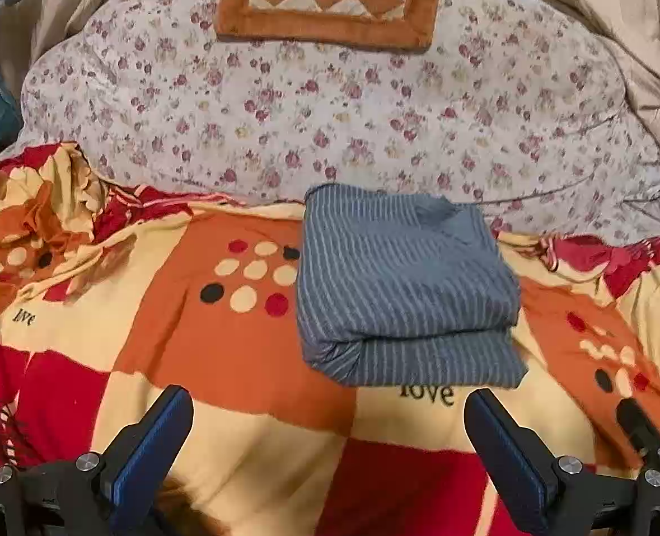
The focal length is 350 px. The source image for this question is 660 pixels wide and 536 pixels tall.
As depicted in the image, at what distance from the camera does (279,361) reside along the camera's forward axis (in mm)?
289

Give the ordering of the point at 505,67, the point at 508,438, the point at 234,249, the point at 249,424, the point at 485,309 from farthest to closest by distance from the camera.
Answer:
the point at 505,67 → the point at 234,249 → the point at 485,309 → the point at 249,424 → the point at 508,438

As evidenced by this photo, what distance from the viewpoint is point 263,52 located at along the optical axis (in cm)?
53.4

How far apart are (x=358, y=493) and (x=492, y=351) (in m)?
0.17

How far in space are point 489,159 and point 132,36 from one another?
0.75 metres

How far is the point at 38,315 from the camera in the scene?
12.13 inches

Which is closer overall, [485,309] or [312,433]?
[312,433]

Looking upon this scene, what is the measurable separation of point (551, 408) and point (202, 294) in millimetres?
374

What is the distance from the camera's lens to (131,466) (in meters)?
0.06

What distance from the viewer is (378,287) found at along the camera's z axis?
274 millimetres

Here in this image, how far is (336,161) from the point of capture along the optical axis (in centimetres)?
56.0

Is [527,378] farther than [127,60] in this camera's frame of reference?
No

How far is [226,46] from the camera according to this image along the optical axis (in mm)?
530

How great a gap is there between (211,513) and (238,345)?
15.1cm

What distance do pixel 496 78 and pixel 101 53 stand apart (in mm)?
811

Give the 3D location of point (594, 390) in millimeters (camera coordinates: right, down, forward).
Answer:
(290, 124, 277)

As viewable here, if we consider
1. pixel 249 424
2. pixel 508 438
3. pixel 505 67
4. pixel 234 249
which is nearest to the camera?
pixel 508 438

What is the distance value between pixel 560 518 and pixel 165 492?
250 millimetres

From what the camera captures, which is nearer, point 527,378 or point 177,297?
point 527,378

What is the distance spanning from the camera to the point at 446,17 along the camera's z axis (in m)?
0.50

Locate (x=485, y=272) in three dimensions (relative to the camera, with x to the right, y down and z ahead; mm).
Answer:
(136, 2, 283)

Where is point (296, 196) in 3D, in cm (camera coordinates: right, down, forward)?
(-5.5, -12.1, 57.2)

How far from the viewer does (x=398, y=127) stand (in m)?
0.56
